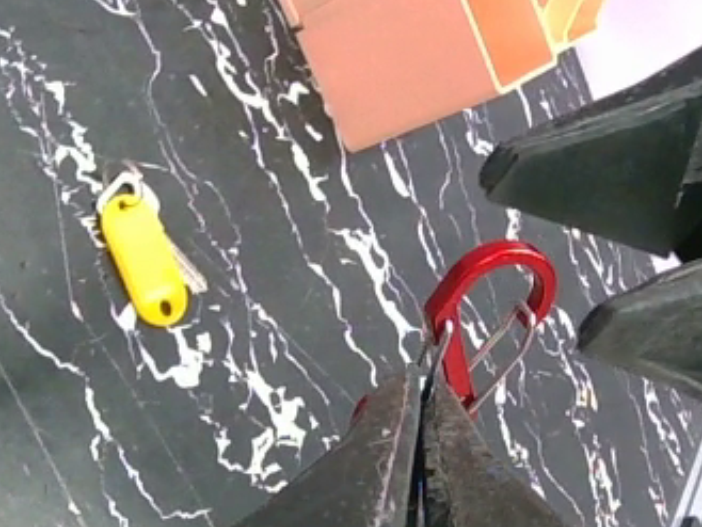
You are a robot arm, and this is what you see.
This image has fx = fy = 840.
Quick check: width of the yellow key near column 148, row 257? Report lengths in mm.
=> Maybe 22 mm.
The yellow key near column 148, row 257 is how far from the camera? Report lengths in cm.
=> It's 29 cm away.
